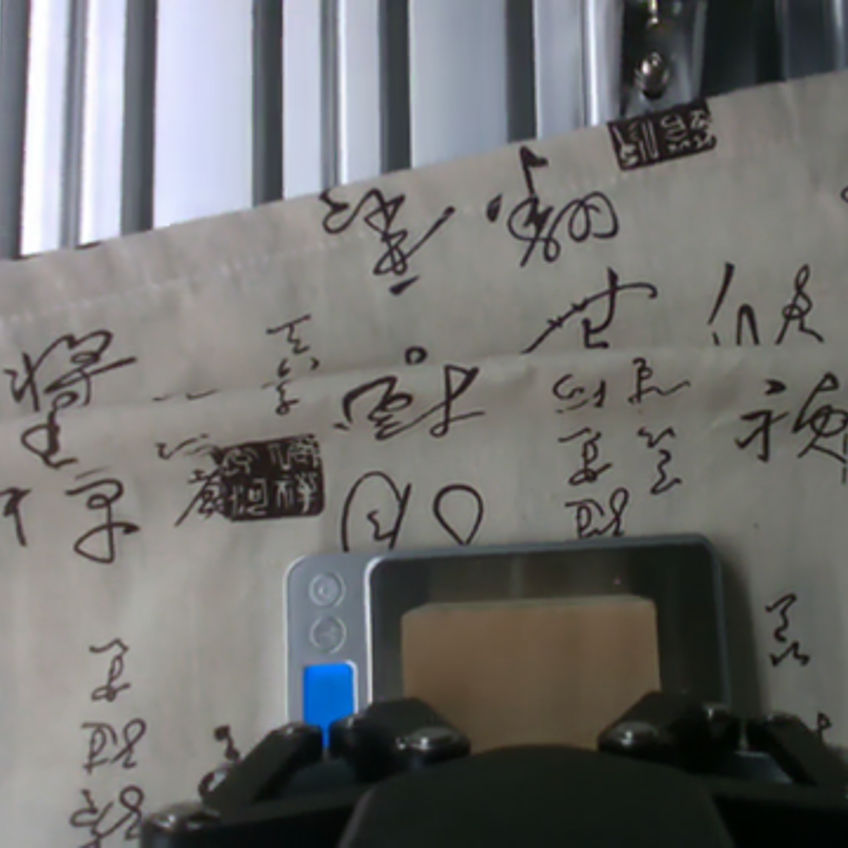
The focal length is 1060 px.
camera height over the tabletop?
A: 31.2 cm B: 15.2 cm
A

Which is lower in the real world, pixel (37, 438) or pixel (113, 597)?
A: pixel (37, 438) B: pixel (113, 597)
B

